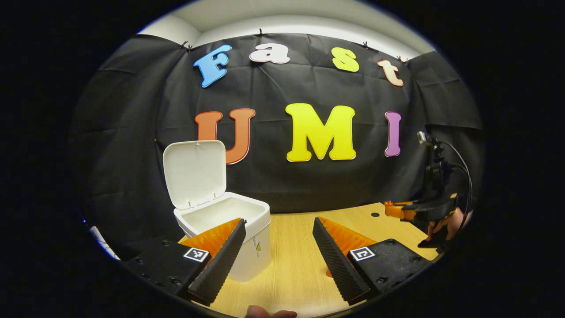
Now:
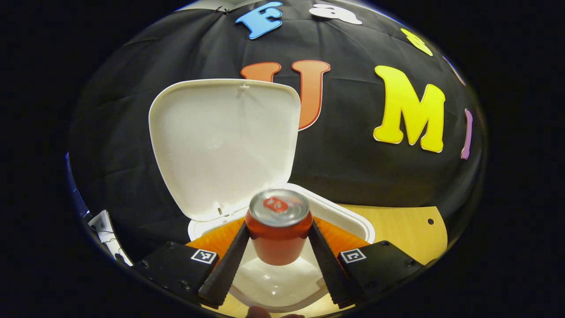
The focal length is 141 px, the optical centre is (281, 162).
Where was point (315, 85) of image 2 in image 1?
[244, 129]
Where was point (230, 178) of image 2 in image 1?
[194, 186]
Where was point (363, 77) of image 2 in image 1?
[278, 117]
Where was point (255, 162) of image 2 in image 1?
[205, 179]
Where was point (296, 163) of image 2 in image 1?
[237, 185]
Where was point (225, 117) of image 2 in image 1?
[191, 158]
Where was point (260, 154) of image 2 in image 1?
[207, 175]
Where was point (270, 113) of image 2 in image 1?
[210, 155]
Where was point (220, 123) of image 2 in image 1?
[189, 161]
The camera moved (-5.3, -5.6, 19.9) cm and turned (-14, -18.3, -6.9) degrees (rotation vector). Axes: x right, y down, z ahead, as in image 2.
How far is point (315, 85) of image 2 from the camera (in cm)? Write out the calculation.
Same point in image 1: (244, 129)
Lens distortion: too large to triangulate
Estimated depth ≈ 35.9 cm
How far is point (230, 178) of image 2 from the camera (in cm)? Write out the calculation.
Same point in image 1: (194, 186)
Lens distortion: too large to triangulate
Estimated depth ≈ 16.4 cm
